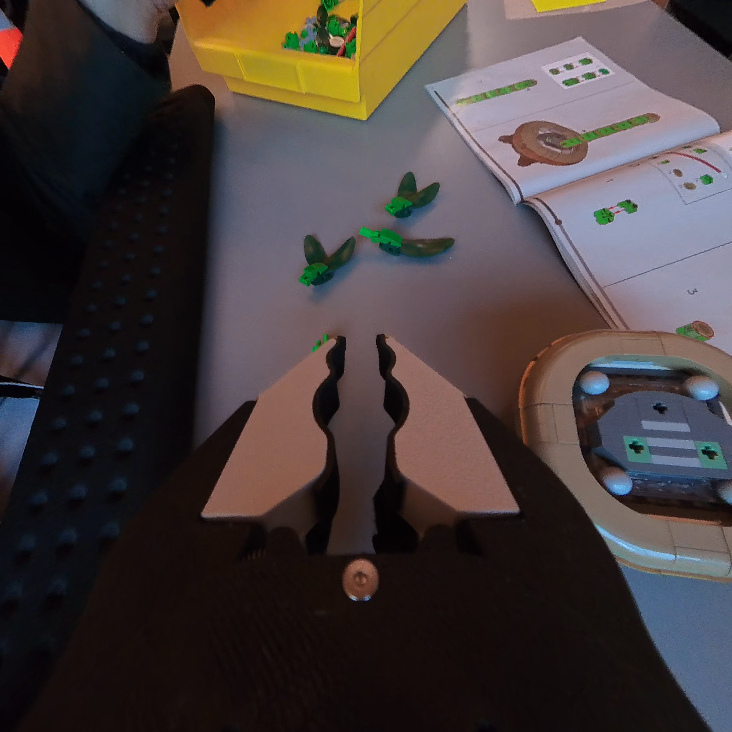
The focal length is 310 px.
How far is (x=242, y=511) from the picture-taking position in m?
0.064

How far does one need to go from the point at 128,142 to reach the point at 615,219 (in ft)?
1.369

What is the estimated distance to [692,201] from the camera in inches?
8.39

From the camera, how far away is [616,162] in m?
0.246

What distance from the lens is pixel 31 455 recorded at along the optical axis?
179mm

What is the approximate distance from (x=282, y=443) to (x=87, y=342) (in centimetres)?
21.4

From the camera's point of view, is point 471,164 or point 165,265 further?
point 471,164

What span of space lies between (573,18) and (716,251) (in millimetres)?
347

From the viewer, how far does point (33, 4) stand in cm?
23.4

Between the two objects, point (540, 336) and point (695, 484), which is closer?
point (695, 484)

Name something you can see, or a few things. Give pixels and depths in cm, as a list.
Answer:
- black perforated strip (114, 356): 20.1 cm
- open instruction booklet (618, 222): 21.4 cm

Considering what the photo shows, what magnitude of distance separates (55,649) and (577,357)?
10.54 inches

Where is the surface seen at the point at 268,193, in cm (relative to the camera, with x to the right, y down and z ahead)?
(-8.9, -15.9, 28.3)

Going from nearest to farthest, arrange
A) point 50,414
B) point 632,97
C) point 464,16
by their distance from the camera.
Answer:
1. point 50,414
2. point 632,97
3. point 464,16

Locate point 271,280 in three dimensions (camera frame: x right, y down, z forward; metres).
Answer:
(-0.074, -0.067, 0.241)

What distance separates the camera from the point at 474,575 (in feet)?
0.166

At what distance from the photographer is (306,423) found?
0.282 feet

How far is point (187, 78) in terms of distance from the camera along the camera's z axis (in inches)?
15.32
